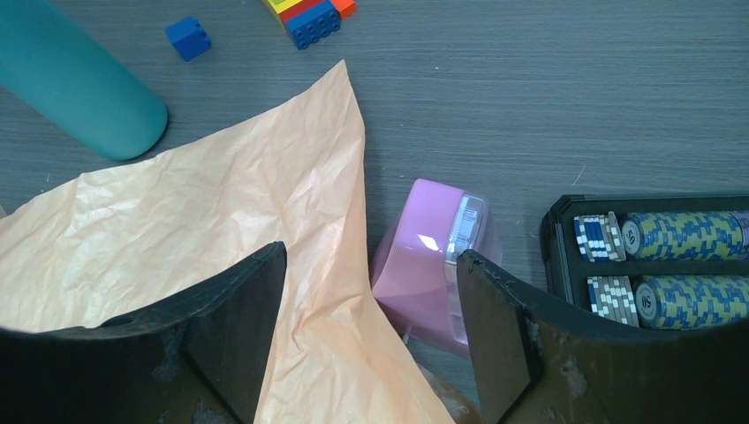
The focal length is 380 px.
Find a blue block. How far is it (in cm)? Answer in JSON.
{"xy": [185, 33], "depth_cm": 49.1}
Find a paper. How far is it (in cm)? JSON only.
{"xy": [152, 223], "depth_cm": 42.5}
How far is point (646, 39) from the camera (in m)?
0.432
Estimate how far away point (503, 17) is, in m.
0.471
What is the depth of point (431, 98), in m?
0.439
